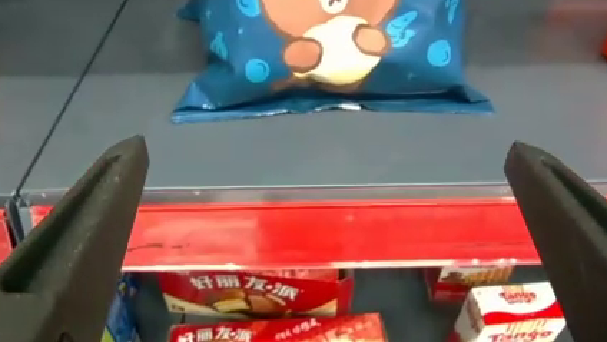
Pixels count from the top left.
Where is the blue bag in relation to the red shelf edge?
On the shelf above it

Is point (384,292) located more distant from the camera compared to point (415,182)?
Yes

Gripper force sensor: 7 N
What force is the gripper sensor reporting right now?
7 N

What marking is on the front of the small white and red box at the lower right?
The word "Tango"

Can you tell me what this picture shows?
A gripper's two dark fingers face a store-style shelf with a blue bear-printed bag on top and red snack boxes on the level below.

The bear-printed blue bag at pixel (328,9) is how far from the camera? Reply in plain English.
27.2 cm, roughly.

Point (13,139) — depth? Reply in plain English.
Approximately 30.4 cm.

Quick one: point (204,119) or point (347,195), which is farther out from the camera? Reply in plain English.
Probably point (204,119).

